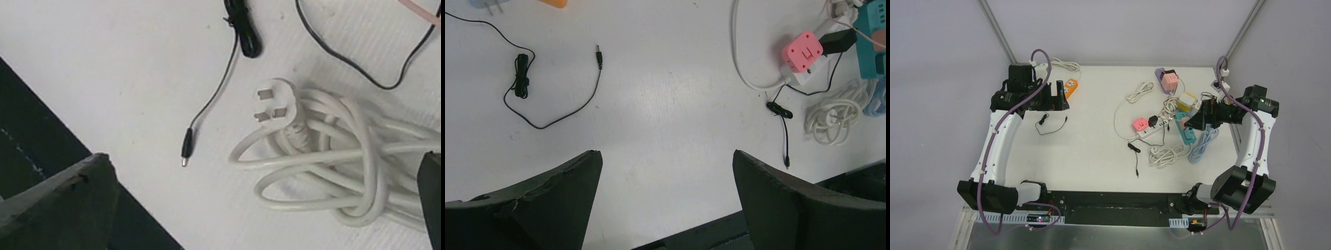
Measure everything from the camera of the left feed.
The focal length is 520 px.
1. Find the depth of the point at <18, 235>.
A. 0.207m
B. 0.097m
B
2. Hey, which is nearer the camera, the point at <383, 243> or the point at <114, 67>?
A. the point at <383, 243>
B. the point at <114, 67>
A
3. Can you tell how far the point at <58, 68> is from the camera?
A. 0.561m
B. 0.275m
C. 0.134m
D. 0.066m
A
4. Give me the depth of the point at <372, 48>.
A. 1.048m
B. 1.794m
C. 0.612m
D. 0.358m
D
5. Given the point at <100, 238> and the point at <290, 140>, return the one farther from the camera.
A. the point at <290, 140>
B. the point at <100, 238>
A
